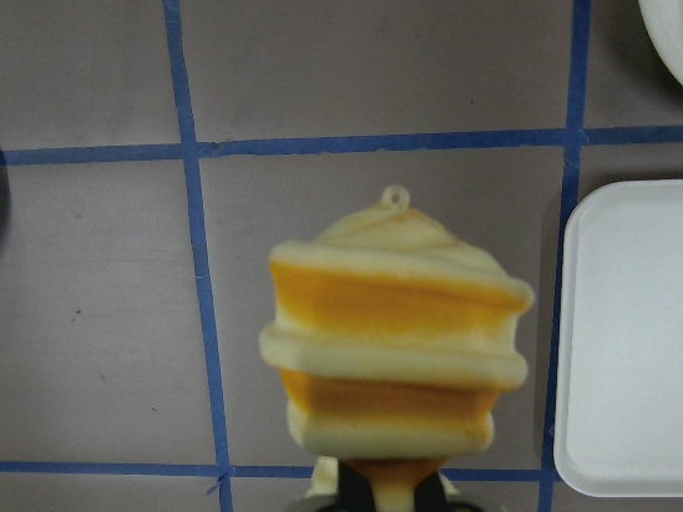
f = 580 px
closest between pixel (335, 132) and pixel (320, 429):
Pixel (320, 429)
camera depth of pixel (638, 137):
34.8 cm
est. distance pixel (369, 454) to pixel (62, 320):
35.0 cm
deeper object, pixel (504, 24) vs pixel (369, 454):
Pixel (504, 24)
farther target (pixel (62, 320), pixel (506, 309)):
Pixel (62, 320)
Distance (pixel (504, 24), pixel (638, 137)):
10.6 cm
real distance pixel (335, 132) to pixel (320, 429):
26.1 cm
